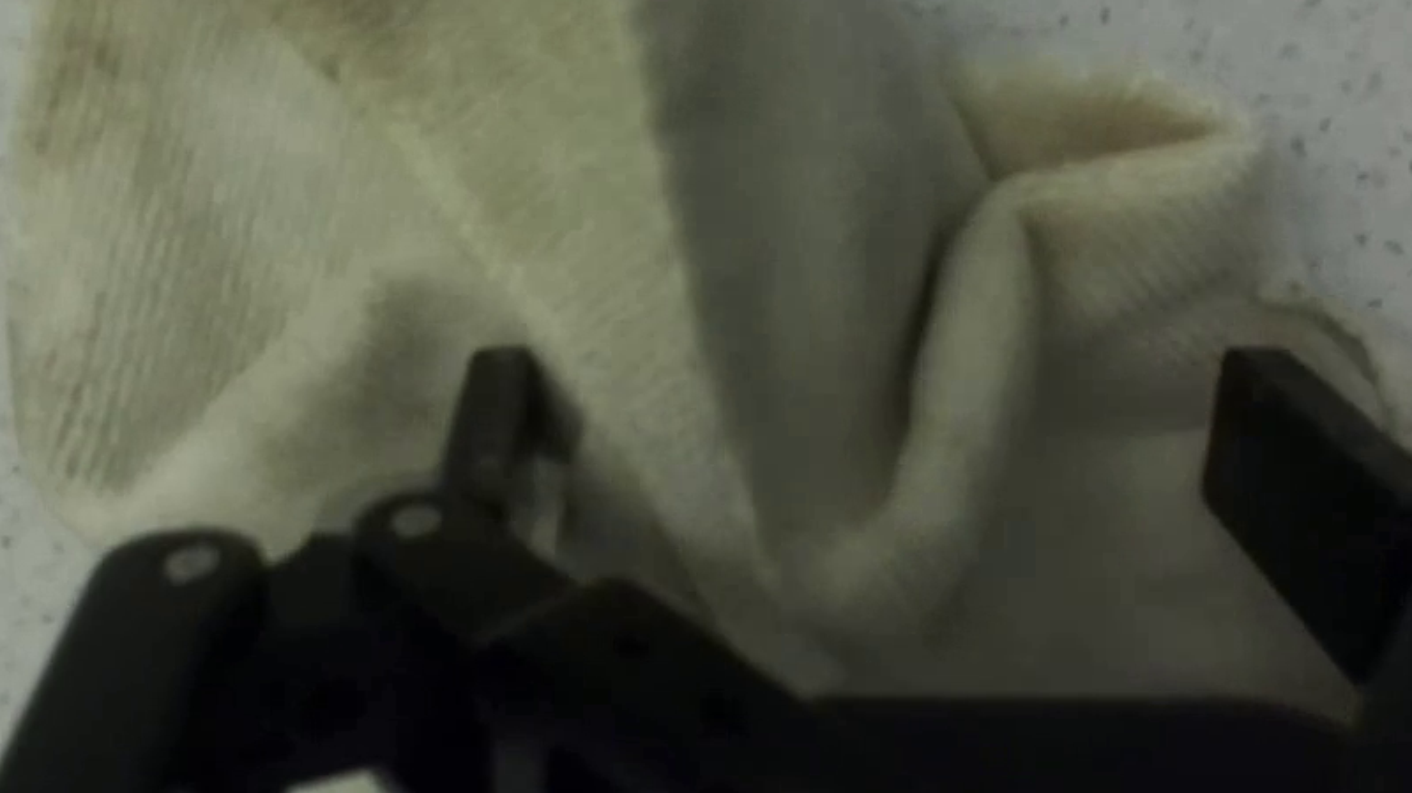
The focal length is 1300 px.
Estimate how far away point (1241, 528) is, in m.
0.153
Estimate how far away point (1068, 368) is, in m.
0.161
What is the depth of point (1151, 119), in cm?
15.8
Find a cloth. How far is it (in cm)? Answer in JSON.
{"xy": [576, 48], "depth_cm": 13.2}
